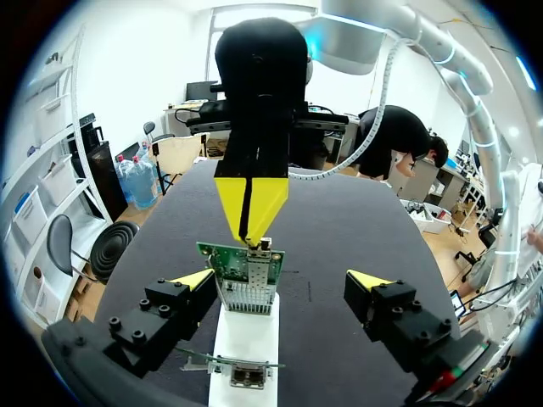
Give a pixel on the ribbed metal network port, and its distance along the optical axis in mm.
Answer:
(248, 297), 162 mm

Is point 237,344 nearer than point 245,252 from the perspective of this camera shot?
No

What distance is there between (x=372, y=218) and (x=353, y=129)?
94.00 inches

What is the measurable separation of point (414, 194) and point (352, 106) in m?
1.699

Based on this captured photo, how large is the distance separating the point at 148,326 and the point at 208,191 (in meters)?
0.405

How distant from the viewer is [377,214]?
1.400 feet

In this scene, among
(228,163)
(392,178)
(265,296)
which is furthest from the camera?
(392,178)

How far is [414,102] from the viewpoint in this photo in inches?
74.36

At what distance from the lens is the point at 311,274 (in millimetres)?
275

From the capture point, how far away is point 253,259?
124mm

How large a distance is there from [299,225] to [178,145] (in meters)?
1.132

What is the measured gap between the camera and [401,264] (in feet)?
0.972

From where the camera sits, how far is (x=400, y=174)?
160.8cm

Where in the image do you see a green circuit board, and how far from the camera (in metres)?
(242, 259), 0.127 metres

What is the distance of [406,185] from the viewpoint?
1.519 meters

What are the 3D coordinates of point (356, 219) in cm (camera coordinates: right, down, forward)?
(18.4, 2.8, 39.9)

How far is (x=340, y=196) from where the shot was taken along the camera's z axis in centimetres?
47.0

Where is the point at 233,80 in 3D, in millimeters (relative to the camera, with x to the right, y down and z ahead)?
(-36, -98, 110)

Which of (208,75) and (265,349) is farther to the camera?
(208,75)
